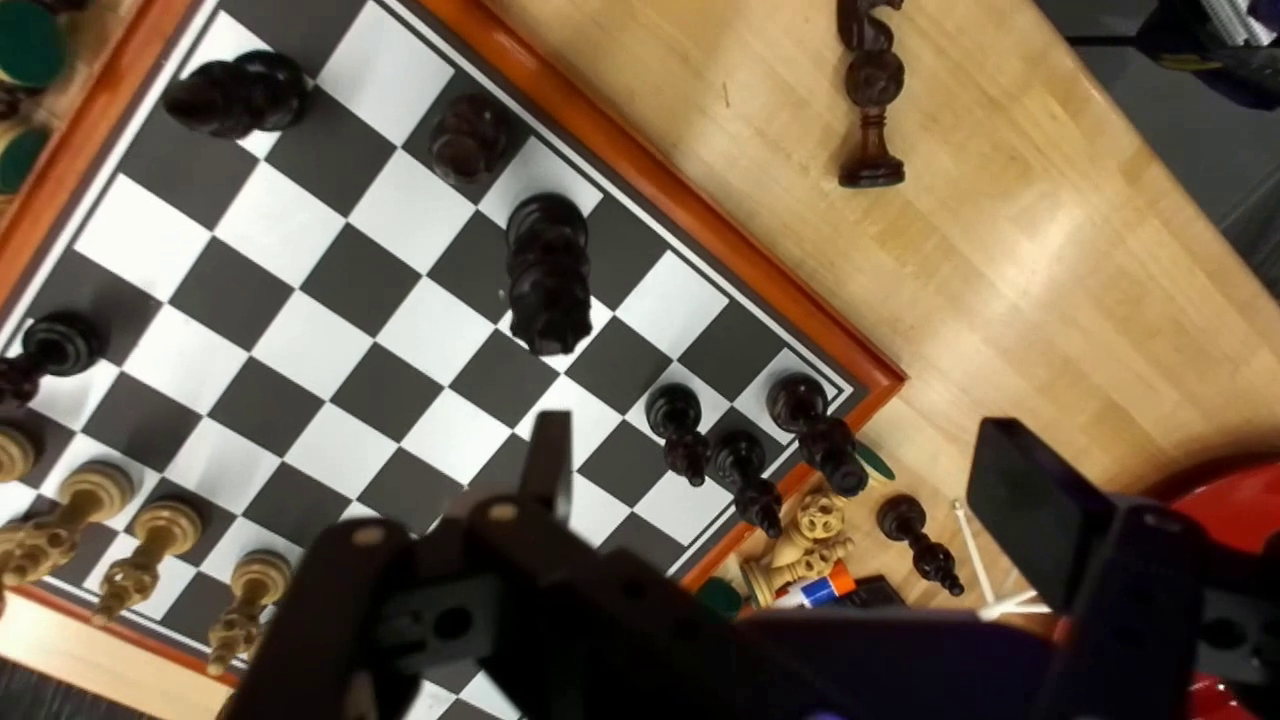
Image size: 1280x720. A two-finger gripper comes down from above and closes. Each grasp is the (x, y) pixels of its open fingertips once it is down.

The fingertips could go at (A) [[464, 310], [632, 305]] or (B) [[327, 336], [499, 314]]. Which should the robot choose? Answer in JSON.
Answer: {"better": "A", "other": "misses"}

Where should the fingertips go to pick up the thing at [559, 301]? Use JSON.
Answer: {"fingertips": [[477, 290], [619, 283]]}

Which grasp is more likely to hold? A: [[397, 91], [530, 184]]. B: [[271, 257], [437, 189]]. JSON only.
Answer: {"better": "A", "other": "misses"}

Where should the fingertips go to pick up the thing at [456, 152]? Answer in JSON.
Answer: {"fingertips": [[415, 96], [516, 178]]}

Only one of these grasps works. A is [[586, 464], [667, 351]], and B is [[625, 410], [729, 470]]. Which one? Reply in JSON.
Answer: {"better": "B", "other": "misses"}

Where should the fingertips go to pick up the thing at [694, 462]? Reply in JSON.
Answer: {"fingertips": [[626, 481], [742, 401]]}

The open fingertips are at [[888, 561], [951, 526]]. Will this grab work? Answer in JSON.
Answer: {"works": true}

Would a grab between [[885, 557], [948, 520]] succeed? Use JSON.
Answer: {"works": true}

